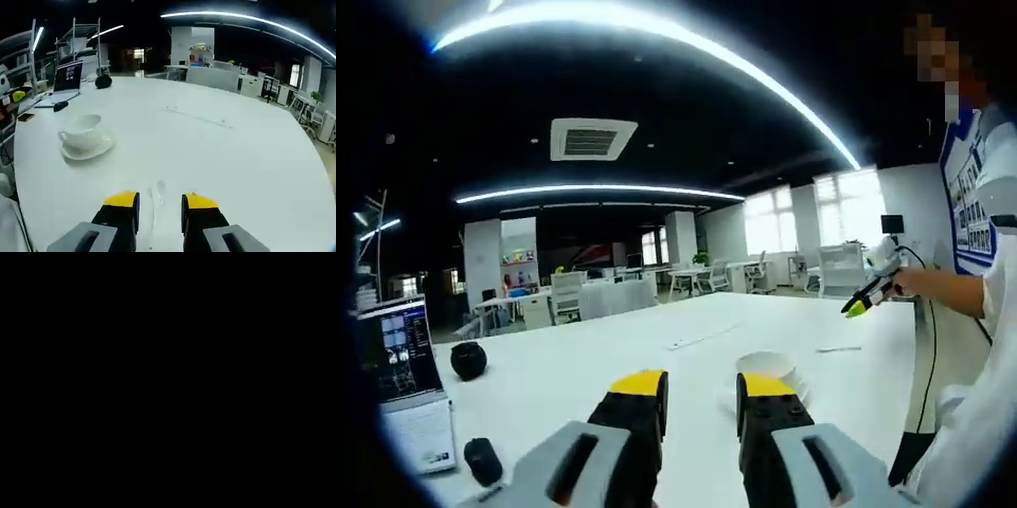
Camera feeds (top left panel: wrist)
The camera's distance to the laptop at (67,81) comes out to 76 centimetres.
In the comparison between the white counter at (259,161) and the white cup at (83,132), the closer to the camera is the white cup.
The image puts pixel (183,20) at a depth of 392 centimetres.
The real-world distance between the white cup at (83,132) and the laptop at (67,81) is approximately 85 centimetres.
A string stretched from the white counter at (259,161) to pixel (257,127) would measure 21 centimetres.
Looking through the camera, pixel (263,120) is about 50 centimetres away.
